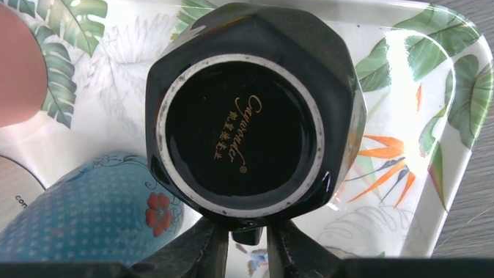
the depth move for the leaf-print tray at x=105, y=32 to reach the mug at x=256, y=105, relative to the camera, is closer
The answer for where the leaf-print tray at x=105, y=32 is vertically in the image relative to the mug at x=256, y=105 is up.
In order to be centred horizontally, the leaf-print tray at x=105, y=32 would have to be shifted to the right.
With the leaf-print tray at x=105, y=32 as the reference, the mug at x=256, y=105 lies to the right in the picture.
